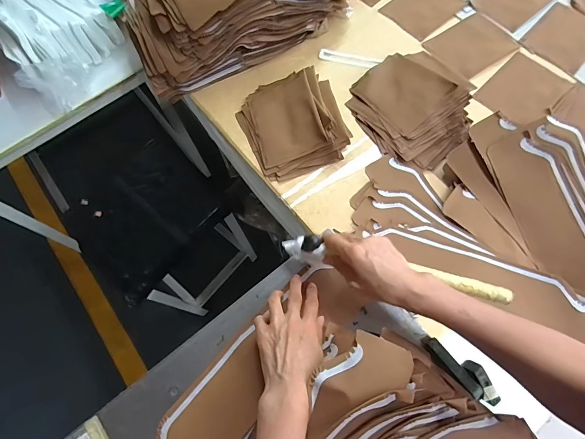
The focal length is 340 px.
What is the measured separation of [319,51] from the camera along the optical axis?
32.77 inches

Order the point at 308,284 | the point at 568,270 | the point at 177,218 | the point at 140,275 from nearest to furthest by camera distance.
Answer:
the point at 308,284
the point at 568,270
the point at 140,275
the point at 177,218

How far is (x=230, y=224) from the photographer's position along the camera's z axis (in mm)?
1303

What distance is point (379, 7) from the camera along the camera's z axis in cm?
89.1

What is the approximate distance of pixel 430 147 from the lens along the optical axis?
709mm

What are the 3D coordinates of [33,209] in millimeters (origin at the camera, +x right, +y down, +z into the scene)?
(-1277, -50, 1689)

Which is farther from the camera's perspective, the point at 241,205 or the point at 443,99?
the point at 241,205

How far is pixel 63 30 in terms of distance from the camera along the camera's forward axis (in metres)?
0.87

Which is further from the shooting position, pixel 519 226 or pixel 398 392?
pixel 519 226

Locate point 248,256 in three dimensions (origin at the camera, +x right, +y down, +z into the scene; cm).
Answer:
(-17.4, 14.4, 134.5)

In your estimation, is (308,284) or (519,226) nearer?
(308,284)

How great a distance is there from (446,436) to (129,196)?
2.965 ft

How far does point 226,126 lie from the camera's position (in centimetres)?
76.6

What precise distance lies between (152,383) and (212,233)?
2.752ft

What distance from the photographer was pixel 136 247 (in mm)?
858

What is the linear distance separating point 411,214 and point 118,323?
1.25m

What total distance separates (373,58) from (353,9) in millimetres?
170

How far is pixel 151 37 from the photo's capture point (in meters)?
0.81

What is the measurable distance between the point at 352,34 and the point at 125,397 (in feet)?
2.91

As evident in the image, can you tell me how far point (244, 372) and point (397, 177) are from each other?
46.9 cm

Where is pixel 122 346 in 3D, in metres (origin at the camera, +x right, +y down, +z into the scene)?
(-0.672, 0.503, 1.355)

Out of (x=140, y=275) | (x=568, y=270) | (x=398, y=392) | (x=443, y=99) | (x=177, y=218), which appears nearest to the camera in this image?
(x=398, y=392)

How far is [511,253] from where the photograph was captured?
0.63 metres
